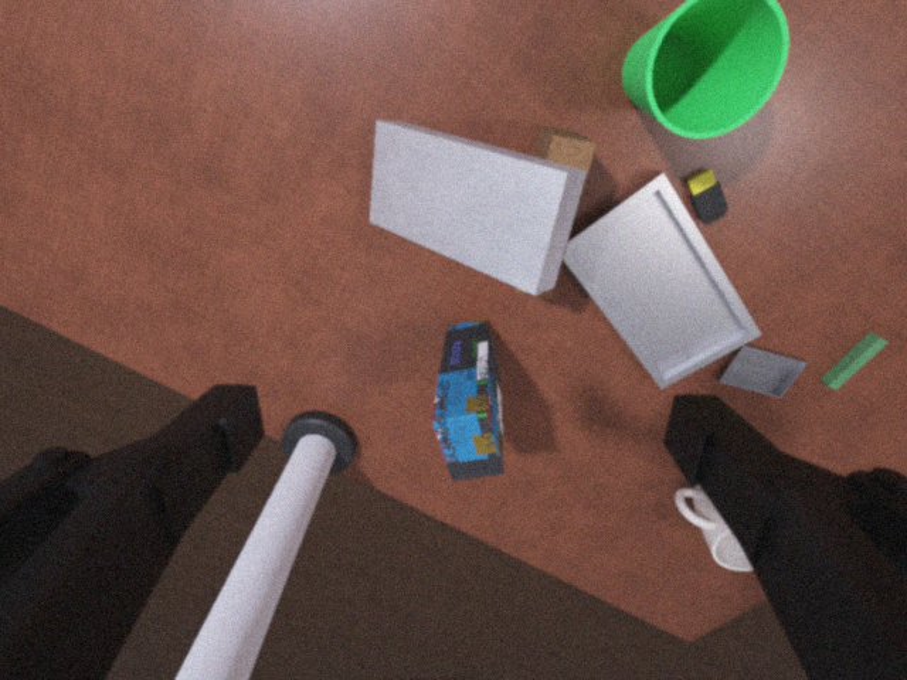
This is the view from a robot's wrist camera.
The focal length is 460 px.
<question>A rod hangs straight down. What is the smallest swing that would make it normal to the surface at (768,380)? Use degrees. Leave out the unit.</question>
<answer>0</answer>
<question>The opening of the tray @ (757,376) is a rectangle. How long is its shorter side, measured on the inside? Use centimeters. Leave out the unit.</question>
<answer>4.3</answer>
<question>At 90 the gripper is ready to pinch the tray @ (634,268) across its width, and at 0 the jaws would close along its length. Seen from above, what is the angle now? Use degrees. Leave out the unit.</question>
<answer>49</answer>
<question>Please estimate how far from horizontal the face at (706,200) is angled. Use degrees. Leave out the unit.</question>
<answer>1</answer>
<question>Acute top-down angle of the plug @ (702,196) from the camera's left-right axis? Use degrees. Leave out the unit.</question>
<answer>58</answer>
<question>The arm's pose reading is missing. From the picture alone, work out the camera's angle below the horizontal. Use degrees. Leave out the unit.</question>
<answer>61</answer>
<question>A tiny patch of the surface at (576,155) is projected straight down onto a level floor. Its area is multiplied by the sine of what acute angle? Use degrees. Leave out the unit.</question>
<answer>90</answer>
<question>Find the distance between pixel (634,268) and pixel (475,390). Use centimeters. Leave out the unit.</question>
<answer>20.0</answer>
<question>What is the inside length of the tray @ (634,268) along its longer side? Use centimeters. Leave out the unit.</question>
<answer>17.9</answer>
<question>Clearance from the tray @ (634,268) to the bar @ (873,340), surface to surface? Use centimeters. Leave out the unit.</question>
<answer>10.7</answer>
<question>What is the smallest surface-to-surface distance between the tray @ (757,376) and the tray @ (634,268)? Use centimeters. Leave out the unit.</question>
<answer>0.8</answer>
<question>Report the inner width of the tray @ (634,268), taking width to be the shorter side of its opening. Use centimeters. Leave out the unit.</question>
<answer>8.9</answer>
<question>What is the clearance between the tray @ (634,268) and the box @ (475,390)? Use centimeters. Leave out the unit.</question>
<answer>9.9</answer>
